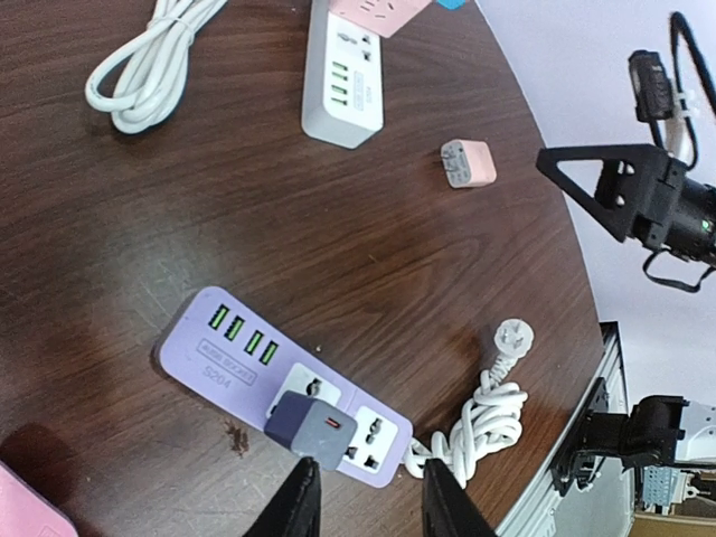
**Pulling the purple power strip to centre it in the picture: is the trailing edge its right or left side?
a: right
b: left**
b

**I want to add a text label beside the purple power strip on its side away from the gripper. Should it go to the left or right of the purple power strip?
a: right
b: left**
b

